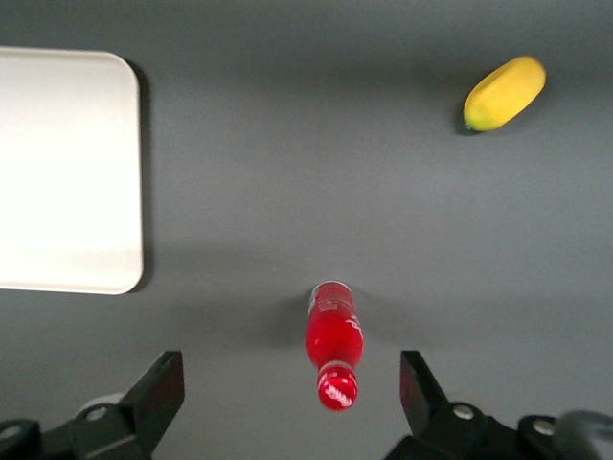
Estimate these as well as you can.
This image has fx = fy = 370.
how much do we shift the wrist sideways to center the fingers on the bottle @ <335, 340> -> 29 mm right, approximately.
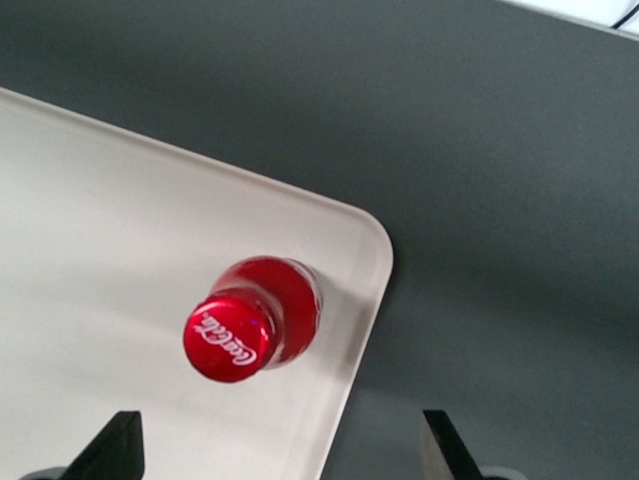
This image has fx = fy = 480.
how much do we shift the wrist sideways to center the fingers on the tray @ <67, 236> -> 159 mm left, approximately.
